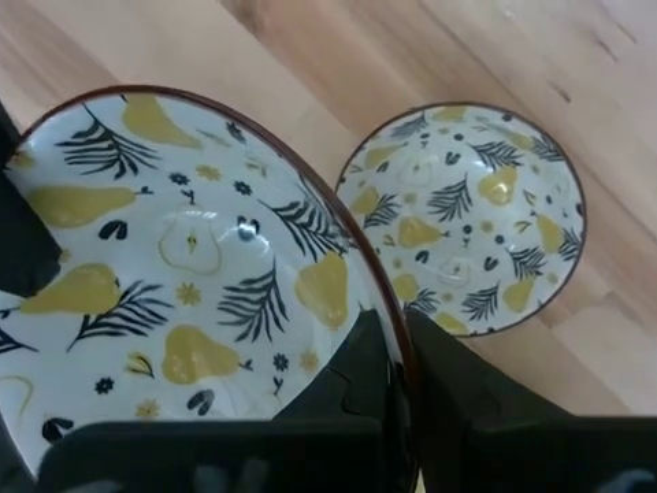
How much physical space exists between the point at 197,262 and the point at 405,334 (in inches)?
2.99

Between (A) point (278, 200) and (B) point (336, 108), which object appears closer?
(A) point (278, 200)

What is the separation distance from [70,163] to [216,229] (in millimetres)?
42

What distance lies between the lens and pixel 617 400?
0.263 m

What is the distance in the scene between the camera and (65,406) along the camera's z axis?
14.5cm

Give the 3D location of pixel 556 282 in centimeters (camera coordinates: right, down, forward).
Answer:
(11.0, 1.7, 20.8)

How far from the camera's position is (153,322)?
14.6 cm

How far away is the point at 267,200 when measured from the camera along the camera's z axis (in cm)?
11.9

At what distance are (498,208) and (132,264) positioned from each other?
0.187 metres

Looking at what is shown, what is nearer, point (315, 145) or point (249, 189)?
point (249, 189)

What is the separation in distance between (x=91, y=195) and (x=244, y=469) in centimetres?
11.5

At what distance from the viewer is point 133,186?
128mm

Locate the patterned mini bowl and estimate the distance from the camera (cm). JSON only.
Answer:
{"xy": [200, 275], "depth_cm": 14.0}

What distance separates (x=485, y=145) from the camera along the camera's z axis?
8.64 inches

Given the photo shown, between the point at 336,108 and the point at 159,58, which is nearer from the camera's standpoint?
the point at 336,108

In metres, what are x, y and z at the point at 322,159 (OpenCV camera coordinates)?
(-0.003, -0.055, 0.284)

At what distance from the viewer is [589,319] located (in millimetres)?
253

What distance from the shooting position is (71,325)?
14.4cm
